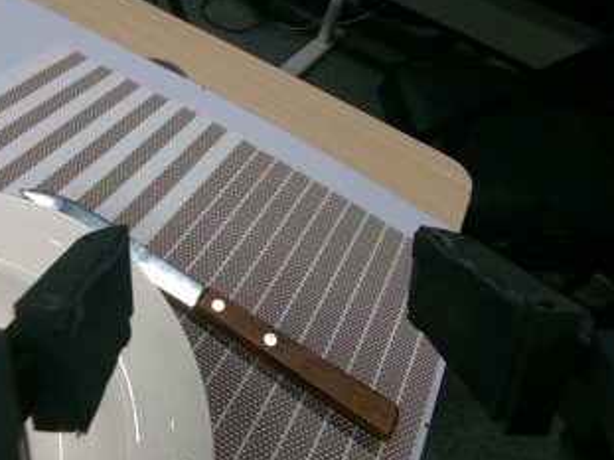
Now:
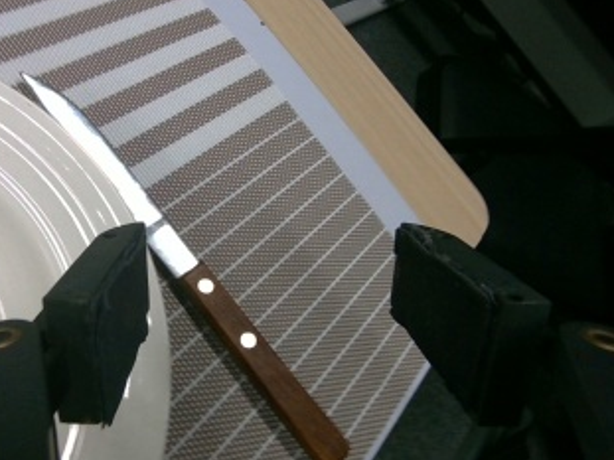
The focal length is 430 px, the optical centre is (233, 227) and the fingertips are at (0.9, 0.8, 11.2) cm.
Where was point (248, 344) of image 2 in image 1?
[271, 342]
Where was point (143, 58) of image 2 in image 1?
[114, 147]
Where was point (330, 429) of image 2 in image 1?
[374, 396]
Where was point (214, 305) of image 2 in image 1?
[230, 319]
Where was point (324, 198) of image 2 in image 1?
[304, 205]
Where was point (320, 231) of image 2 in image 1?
[307, 237]
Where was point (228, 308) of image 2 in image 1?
[243, 318]
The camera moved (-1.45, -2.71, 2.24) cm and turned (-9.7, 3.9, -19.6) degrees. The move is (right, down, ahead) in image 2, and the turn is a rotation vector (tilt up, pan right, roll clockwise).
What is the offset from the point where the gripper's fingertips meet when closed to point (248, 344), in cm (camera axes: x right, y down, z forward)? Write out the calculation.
Match in image 1: (271, 342)
Lens distortion: small
Without the rotation = (271, 342) rotated by (9.7, -3.9, 19.6) degrees = (214, 269)
Disparity in y = 269 − 344 = -75 px
Pixels from centre = 269 − 227 = 42 px
Depth = (focal length × move down − pixels from centre × move ahead) / disparity = (430 × (-2.71) − 42 × 2.24) / (-75) = (-1165.3 − 94.08) / (-75) = -1259.38 / (-75) = 16.8 cm
Right of the camera = (x − centre x) × depth / focal length = (248 − 233) × 16.8 / 430 = 0.6 cm
Down from the camera = (y − centre y) × depth / focal length = (344 − 227) × 16.8 / 430 = 4.6 cm
Offset = (right, down, depth) − fingertips = (0.6, 4.6, 16.8) − (0.9, 0.8, 11.2) = (-0.3, 3.8, 5.6) cm
Between the fingers? no
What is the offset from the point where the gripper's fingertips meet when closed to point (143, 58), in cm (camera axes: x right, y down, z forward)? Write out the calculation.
Match in image 1: (114, 147)
Lens distortion: small
Without the rotation = (114, 147) rotated by (9.7, -3.9, 19.6) degrees = (124, 23)
Disparity in y = 23 − 58 = -35 px
Pixels from centre = 23 − 227 = -204 px
Depth = (focal length × move down − pixels from centre × move ahead) / disparity = (430 × (-2.71) − (-204) × 2.24) / (-35) = (-1165.3 − (-456.96)) / (-35) = -708.34 / (-35) = 20.2 cm
Right of the camera = (x − centre x) × depth / focal length = (143 − 233) × 20.2 / 430 = -4.2 cm
Down from the camera = (y − centre y) × depth / focal length = (58 − 227) × 20.2 / 430 = -7.9 cm
Offset = (right, down, depth) − fingertips = (-4.2, -7.9, 20.2) − (0.9, 0.8, 11.2) = (-5.1, -8.7, 9.0) cm
Between the fingers? no
